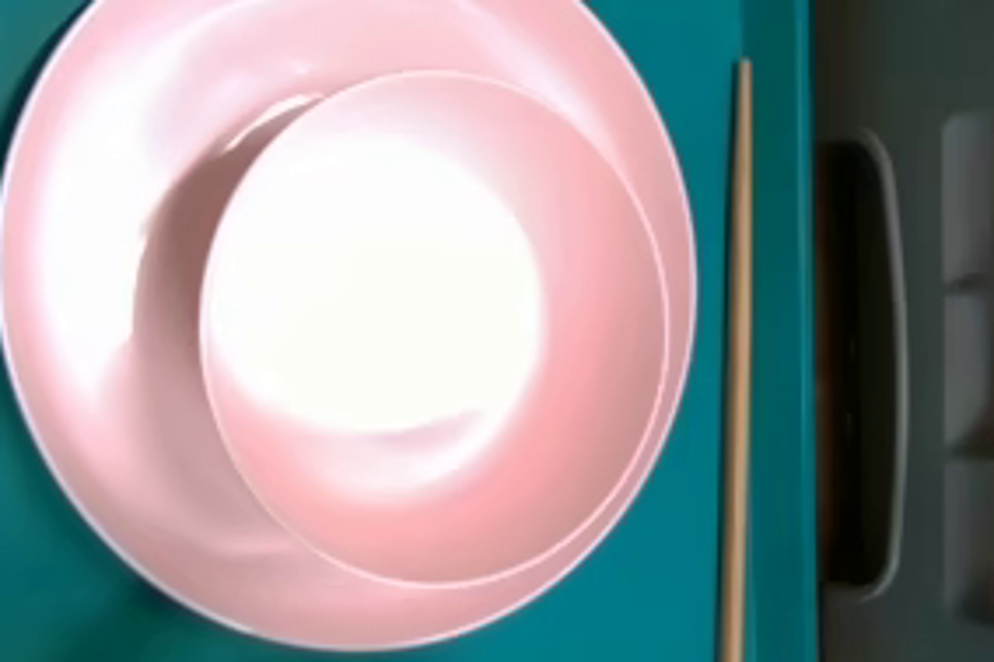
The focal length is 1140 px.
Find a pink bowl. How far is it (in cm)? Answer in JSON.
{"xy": [435, 348], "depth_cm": 31.2}
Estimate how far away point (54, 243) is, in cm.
25.6
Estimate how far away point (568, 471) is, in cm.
30.6
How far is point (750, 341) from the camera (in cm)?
37.2
